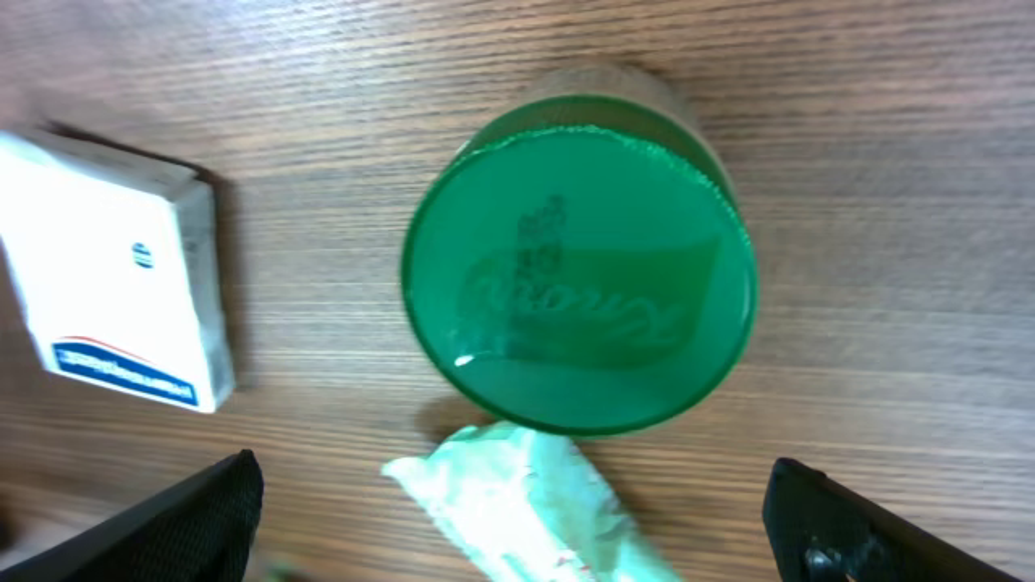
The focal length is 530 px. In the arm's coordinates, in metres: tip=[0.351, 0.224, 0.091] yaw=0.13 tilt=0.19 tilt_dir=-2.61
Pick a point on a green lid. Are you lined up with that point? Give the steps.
Green lid: pixel (579, 280)
Going straight down, the gripper lands at: (527, 415)
Gap right in the image ~ 0.008 m
Gap up in the image ~ 0.032 m
Image right, in the arm's axes = (cos(yaw), sin(yaw)) = (cos(0.13), sin(0.13)) = (0.992, 0.130)
Image up, in the arm's axes = (-sin(yaw), cos(yaw)) = (-0.130, 0.992)
Move = gap right * image right + gap up * image up = 0.008 * (0.992, 0.130) + 0.032 * (-0.130, 0.992) = (0.004, 0.033) m
Goal = tip + move = (0.351, 0.224) + (0.004, 0.033) = (0.355, 0.257) m
Distance to move = sqrt(0.004**2 + 0.033**2) = 0.033 m
Lined up (within 0.02 m)? 0.033 >= 0.02, so no
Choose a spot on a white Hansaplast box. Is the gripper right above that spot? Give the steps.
White Hansaplast box: pixel (105, 209)
Going straight down, the gripper lands at: (527, 415)
Gap right in the image ~ -0.162 m
Gap up in the image ~ 0.012 m
Image right, in the arm's axes = (cos(yaw), sin(yaw)) = (cos(0.13), sin(0.13)) = (0.992, 0.130)
Image up, in the arm's axes = (-sin(yaw), cos(yaw)) = (-0.130, 0.992)
Move = gap right * image right + gap up * image up = -0.162 * (0.992, 0.130) + 0.012 * (-0.130, 0.992) = (-0.162, -0.009) m
Goal = tip + move = (0.351, 0.224) + (-0.162, -0.009) = (0.189, 0.215) m
Distance to move = sqrt((-0.162)**2 + (-0.009)**2) = 0.162 m
Lined up (within 0.02 m)? 0.162 >= 0.02, so no
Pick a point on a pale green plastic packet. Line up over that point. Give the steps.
Pale green plastic packet: pixel (519, 500)
Going straight down, the gripper lands at: (527, 415)
Gap right in the image ~ -0.010 m
Gap up in the image ~ -0.087 m
Image right, in the arm's axes = (cos(yaw), sin(yaw)) = (cos(0.13), sin(0.13)) = (0.992, 0.130)
Image up, in the arm's axes = (-sin(yaw), cos(yaw)) = (-0.130, 0.992)
Move = gap right * image right + gap up * image up = -0.010 * (0.992, 0.130) + (-0.087) * (-0.130, 0.992) = (0.001, -0.088) m
Goal = tip + move = (0.351, 0.224) + (0.001, -0.088) = (0.352, 0.136) m
Distance to move = sqrt(0.001**2 + (-0.088)**2) = 0.088 m
Lined up to begin with (within 0.02 m)? 0.088 >= 0.02, so no
